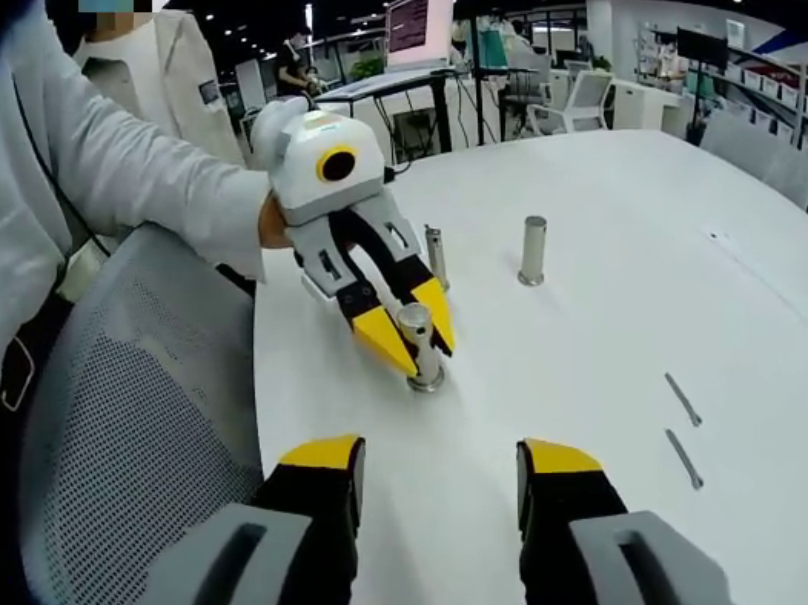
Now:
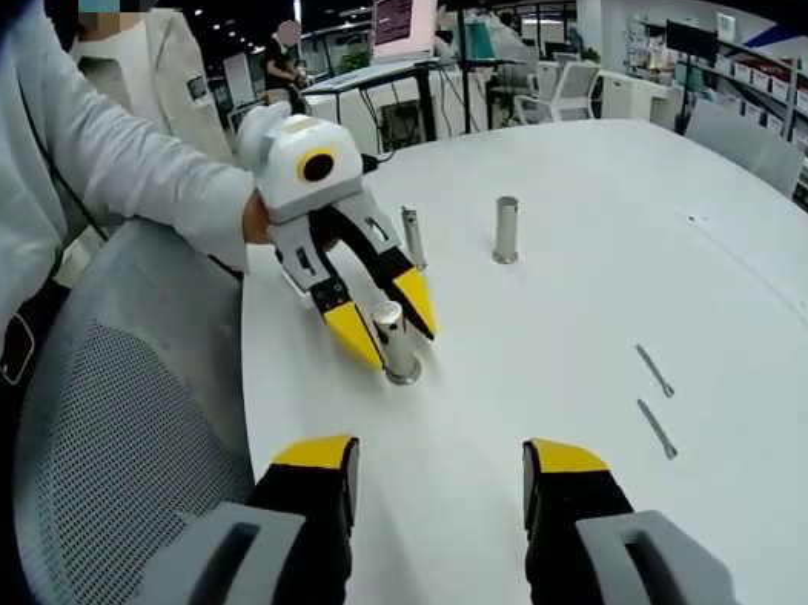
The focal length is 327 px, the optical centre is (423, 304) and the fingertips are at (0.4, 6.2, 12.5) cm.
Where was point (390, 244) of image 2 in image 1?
[410, 252]
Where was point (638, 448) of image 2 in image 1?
[665, 477]
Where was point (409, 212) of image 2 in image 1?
[433, 231]
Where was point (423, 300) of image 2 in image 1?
[443, 317]
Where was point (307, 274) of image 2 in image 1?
[332, 277]
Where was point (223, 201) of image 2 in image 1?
[237, 203]
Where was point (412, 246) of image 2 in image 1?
[435, 265]
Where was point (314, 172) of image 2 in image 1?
[334, 171]
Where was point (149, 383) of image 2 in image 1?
[158, 395]
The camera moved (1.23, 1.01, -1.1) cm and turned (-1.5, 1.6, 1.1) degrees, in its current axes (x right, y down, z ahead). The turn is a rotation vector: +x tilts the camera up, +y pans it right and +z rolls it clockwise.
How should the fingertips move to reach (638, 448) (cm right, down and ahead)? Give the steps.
Same point in image 1: (665, 477)
Lens distortion: too large to triangulate
Depth ~ 16.5 cm
Right of the camera ~ 14.2 cm
Down from the camera ~ 9.5 cm
From the fingertips = (right, down, depth) - fingertips = (14.2, 9.5, 16.5) - (0.4, 6.2, 12.5) = (13.8, 3.3, 4.0) cm
Is that point where the fingertips would close? no
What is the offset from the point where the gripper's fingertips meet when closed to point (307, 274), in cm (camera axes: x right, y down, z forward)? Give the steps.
Same point in image 1: (332, 277)
Lens distortion: too large to triangulate
Depth ~ 21.3 cm
Right of the camera ~ -7.9 cm
Down from the camera ~ -2.1 cm
From the fingertips = (right, down, depth) - fingertips = (-7.9, -2.1, 21.3) - (0.4, 6.2, 12.5) = (-8.3, -8.3, 8.8) cm
Is that point where the fingertips would close? no
